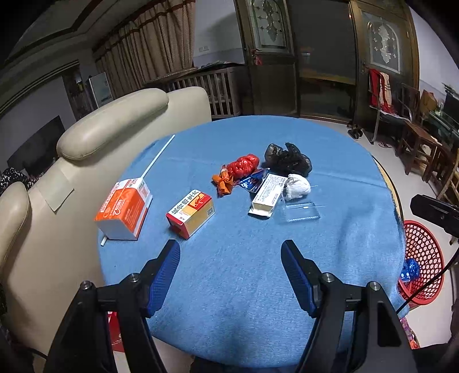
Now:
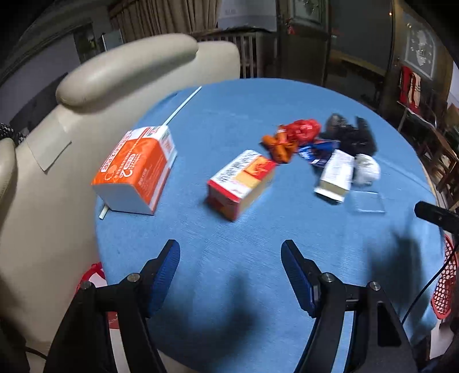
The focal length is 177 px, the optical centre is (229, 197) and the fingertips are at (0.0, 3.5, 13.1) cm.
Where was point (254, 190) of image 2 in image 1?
[194, 216]
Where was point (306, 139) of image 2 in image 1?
[244, 172]
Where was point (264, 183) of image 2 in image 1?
[205, 211]
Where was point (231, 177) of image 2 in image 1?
[179, 209]
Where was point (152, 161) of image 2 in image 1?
[133, 204]
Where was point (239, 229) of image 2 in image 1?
[191, 244]
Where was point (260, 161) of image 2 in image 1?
[199, 197]
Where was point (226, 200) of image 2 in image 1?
[179, 226]
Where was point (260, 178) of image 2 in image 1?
[198, 208]
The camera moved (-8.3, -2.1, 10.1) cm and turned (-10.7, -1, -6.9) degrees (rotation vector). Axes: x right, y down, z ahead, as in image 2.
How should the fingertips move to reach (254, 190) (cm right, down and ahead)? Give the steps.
In image 1: (194, 216)
Lens distortion: small
With the camera's turn undone = (194, 216) rotated by (10.7, 1, 6.9) degrees = (197, 179)
Disparity in x = 197 - 254 = -57 px
Pixels from centre = 197 - 229 = -32 px
Depth = (focal length * move right - pixels from centre * move ahead) / disparity = (177 * (-8.3) - (-32) * 10.1) / (-57) = (-1469.1 - (-323.2)) / (-57) = -1145.9 / (-57) = 20.1 cm
Right of the camera = (x - centre x) * depth / focal length = (254 - 229) * 20.1 / 177 = 2.8 cm
Down from the camera = (y - centre y) * depth / focal length = (190 - 197) * 20.1 / 177 = -0.8 cm
Offset = (right, down, depth) - fingertips = (2.8, -0.8, 20.1) - (0.0, 3.5, 13.1) = (2.8, -4.3, 7.0) cm
Between the fingers? no
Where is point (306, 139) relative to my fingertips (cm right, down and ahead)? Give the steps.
In image 1: (244, 172)
Lens distortion: too large to triangulate
Depth: about 27.8 cm
Right of the camera: about 13.6 cm
Down from the camera: about -10.1 cm
Offset = (right, down, depth) - fingertips = (13.6, -10.1, 27.8) - (0.0, 3.5, 13.1) = (13.6, -13.6, 14.7) cm
Between the fingers? no
